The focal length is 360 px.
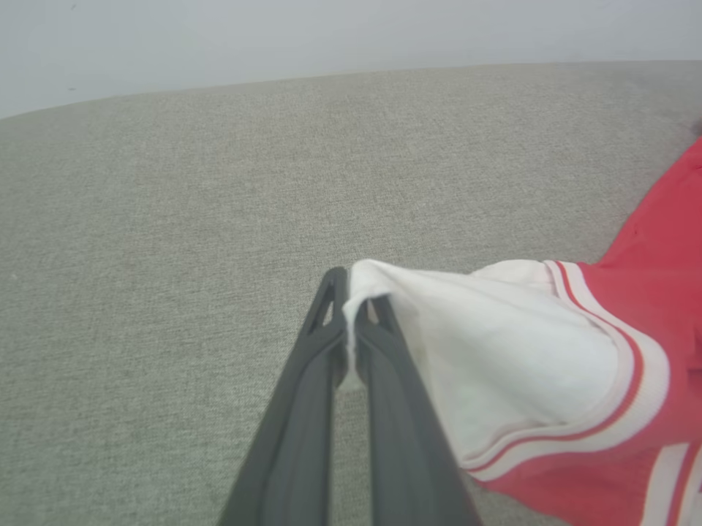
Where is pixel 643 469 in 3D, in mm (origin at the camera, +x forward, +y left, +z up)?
(136, -120, -85)

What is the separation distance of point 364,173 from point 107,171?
0.20 meters

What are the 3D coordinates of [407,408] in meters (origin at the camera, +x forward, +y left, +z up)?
(0.062, -0.010, -0.025)

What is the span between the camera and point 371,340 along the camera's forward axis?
0.07 metres

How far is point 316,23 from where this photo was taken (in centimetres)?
51.2

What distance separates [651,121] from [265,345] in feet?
1.23

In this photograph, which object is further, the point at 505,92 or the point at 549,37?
the point at 549,37

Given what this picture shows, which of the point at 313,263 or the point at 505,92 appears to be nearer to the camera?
the point at 313,263

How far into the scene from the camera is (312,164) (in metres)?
0.27

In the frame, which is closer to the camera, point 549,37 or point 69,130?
point 69,130

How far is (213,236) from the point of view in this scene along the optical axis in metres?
0.23

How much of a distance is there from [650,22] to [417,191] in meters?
0.68

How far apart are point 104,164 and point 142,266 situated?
127 mm

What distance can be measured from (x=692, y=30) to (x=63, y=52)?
3.443 ft

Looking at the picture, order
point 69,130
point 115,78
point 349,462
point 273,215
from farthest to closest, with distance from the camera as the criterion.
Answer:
point 115,78
point 69,130
point 273,215
point 349,462

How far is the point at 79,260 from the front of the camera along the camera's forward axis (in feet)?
0.71

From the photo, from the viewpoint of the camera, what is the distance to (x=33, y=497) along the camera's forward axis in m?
0.14

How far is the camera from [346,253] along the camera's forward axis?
0.21 metres

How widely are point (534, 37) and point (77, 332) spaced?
71.2 cm

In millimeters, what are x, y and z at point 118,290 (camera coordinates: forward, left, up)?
(202, 130, -15)

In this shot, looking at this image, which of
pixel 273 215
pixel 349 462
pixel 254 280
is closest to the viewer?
pixel 349 462

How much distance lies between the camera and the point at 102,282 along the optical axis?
0.21 m

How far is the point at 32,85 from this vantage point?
53.8 cm
